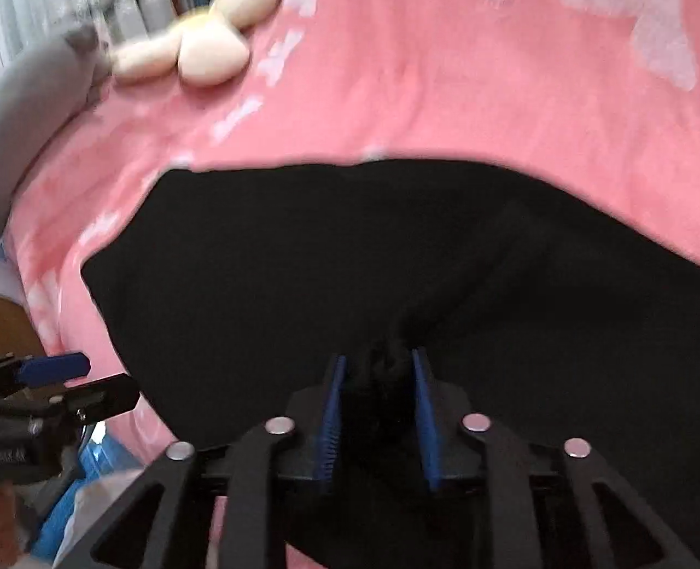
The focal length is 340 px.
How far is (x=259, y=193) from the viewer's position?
0.23m

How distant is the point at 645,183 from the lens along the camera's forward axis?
0.675ft

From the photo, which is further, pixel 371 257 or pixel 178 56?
pixel 178 56

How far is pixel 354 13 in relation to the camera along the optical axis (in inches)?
15.51

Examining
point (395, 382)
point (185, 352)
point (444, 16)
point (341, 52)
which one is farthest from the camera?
point (341, 52)

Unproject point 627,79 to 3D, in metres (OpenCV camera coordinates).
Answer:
(0.312, -0.235, 0.231)

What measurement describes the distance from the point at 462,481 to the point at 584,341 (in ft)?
0.34

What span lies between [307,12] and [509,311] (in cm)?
59.0

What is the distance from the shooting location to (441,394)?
0.09 metres

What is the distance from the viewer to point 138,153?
0.47m

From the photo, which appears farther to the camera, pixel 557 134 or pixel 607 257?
pixel 557 134

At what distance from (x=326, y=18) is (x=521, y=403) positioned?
1.906 feet

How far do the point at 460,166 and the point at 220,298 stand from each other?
0.16 m

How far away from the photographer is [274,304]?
0.17 m

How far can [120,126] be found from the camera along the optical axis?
45.0cm

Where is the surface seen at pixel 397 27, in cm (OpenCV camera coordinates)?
(5.7, -35.2, 36.2)

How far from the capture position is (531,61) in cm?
28.2

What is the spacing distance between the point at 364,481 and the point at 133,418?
0.18m

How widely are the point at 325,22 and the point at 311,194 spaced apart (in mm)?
420

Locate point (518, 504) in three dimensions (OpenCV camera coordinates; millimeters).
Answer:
(30, 41, 47)

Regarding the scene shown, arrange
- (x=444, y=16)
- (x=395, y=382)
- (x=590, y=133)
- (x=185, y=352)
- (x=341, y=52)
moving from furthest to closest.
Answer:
1. (x=341, y=52)
2. (x=444, y=16)
3. (x=590, y=133)
4. (x=185, y=352)
5. (x=395, y=382)

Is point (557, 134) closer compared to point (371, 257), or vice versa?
point (371, 257)

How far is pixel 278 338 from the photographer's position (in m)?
0.16
